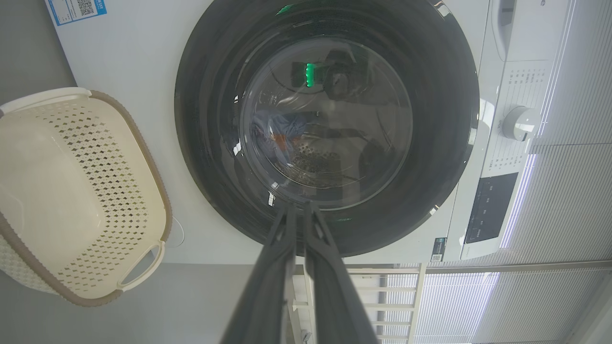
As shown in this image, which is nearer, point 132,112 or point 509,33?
point 509,33

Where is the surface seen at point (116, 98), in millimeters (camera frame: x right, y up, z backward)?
(-352, 156, -409)

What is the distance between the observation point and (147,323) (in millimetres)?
572

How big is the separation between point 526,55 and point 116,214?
79.5 cm

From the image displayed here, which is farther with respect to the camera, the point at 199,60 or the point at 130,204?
the point at 130,204

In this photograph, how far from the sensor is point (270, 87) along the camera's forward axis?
15.41 inches

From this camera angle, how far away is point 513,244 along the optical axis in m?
0.71

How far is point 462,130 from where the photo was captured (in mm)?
349

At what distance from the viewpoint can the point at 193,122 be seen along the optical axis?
15.30 inches

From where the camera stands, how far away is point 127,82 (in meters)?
0.40

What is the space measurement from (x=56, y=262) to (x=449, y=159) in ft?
2.24

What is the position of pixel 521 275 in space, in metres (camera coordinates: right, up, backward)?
(0.734, -0.321, -0.778)

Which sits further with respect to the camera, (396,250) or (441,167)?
(396,250)

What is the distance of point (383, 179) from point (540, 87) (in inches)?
11.45

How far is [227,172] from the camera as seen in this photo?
42.9 cm

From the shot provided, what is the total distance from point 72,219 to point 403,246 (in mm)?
654

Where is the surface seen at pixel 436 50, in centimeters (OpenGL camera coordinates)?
(17.6, 18.4, -31.6)

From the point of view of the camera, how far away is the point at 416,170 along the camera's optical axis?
405mm

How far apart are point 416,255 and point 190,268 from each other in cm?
69.1

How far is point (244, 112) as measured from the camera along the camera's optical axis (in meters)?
0.41

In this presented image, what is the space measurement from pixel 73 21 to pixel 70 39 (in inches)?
1.24
